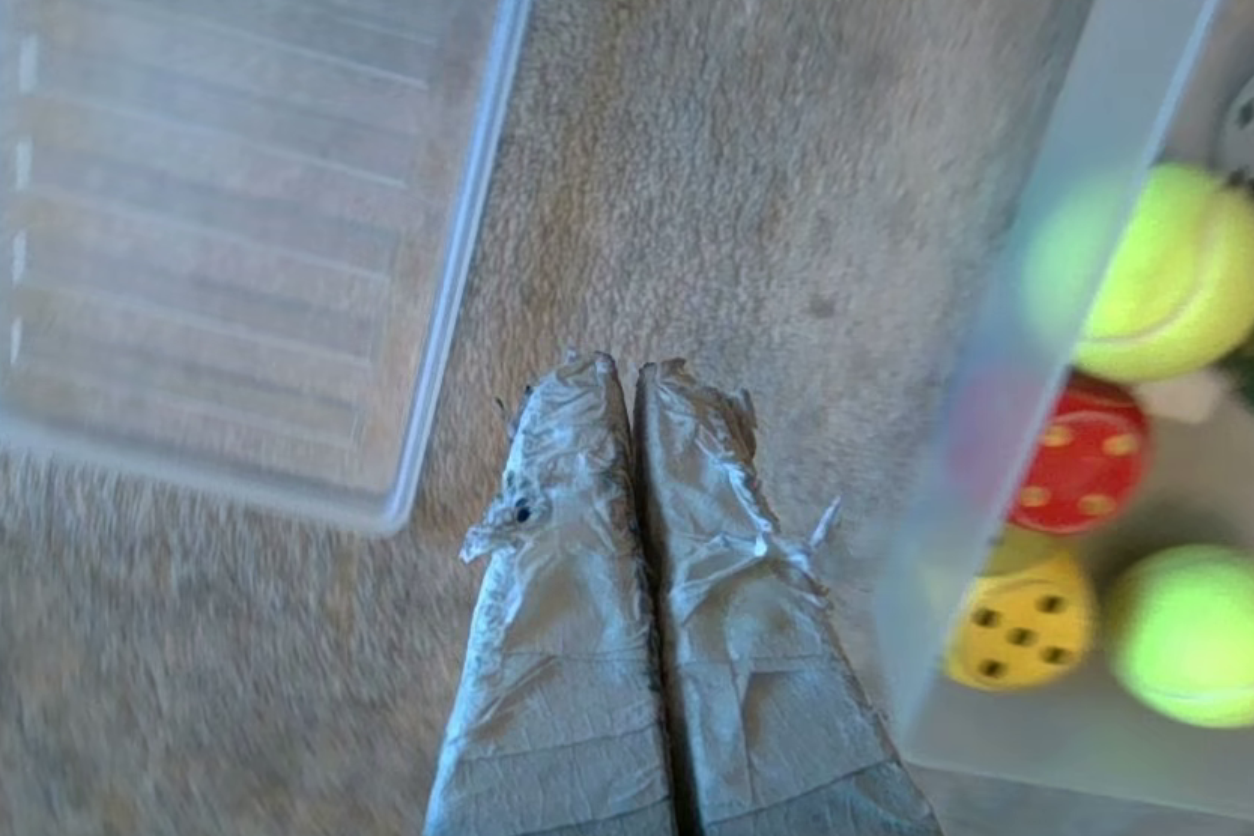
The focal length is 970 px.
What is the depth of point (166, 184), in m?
0.335
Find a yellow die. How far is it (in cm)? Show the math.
Pixel: (1024, 632)
Edge pixels: (1002, 690), (1059, 543)
Apparent size = sqrt((1059 - 1002)^2 + (690 - 543)^2) = 158 px
Actual size ≈ 5.6 cm
Depth = focal length * actual size / apparent size = 970 * 5.6 / 158 = 34.4 cm
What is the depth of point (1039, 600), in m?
0.331
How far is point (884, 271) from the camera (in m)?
0.337
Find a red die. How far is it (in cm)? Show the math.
Pixel: (1090, 456)
Edge pixels: (1059, 534), (1120, 387)
Apparent size = sqrt((1120 - 1059)^2 + (534 - 387)^2) = 159 px
Actual size ≈ 5.1 cm
Depth = focal length * actual size / apparent size = 970 * 5.1 / 159 = 31.1 cm
